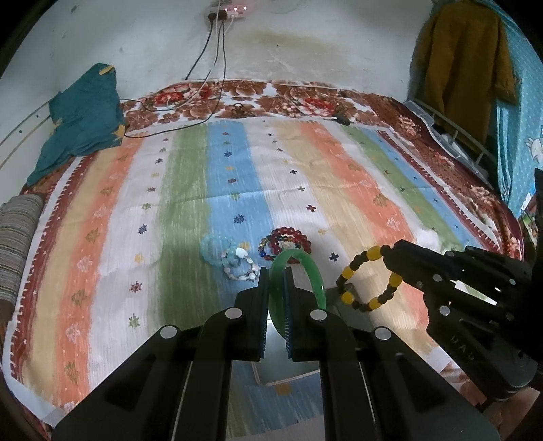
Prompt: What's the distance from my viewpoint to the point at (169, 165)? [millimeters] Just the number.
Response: 467

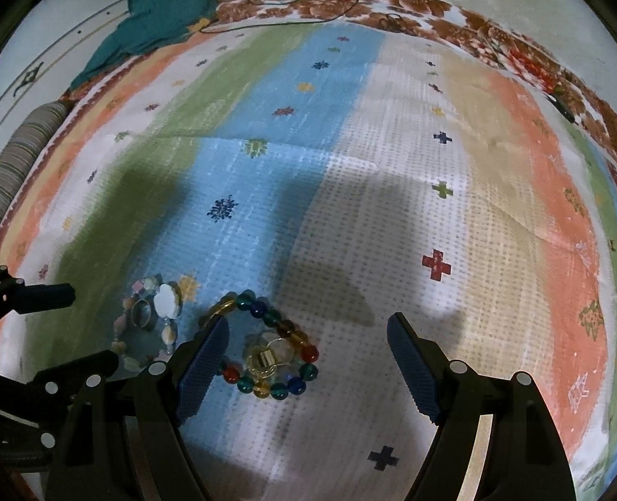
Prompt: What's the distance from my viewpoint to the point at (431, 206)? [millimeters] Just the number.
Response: 150

